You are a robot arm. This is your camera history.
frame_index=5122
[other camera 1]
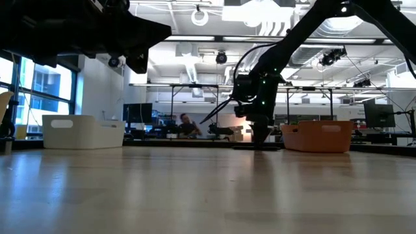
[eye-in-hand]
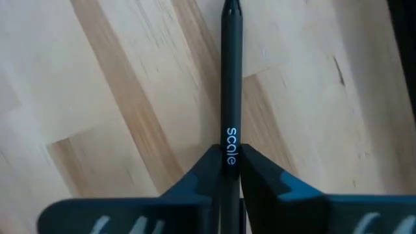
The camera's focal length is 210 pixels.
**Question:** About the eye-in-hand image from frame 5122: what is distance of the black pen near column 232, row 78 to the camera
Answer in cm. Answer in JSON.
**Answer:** {"result_cm": 9.2}

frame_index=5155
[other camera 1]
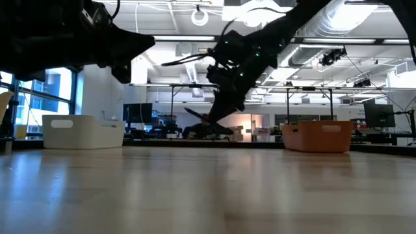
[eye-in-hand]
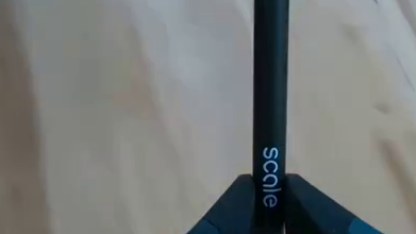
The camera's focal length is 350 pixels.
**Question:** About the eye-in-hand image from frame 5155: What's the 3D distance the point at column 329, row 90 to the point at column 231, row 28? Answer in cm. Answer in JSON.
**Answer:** {"result_cm": 6.9}

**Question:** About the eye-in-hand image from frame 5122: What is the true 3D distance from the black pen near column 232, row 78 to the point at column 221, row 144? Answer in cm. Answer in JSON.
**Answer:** {"result_cm": 3.0}

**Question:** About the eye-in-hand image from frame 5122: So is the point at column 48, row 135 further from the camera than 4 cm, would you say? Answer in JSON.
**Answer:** {"result": true}

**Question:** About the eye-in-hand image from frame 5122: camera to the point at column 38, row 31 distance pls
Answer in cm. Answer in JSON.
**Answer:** {"result_cm": 9.4}

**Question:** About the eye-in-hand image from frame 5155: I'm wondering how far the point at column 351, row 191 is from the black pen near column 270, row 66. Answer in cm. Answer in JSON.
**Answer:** {"result_cm": 10.5}

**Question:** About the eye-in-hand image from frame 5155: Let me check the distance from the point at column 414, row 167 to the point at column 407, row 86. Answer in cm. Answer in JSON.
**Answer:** {"result_cm": 4.4}

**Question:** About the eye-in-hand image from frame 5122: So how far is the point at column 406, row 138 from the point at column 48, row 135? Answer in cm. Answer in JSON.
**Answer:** {"result_cm": 17.9}

